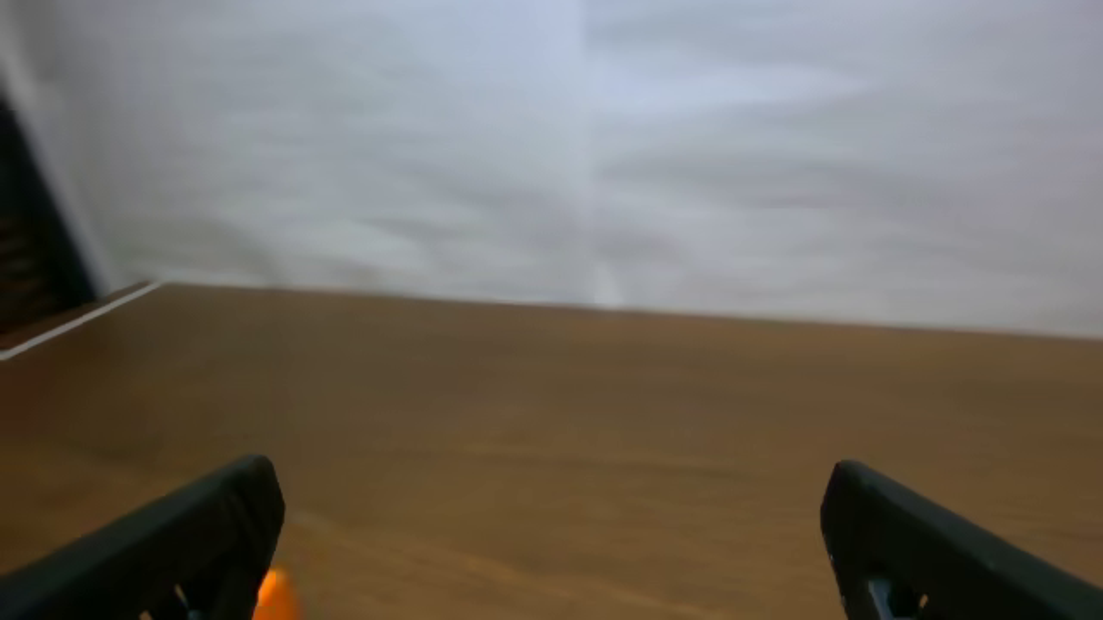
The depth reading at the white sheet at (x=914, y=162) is 0.517 m.
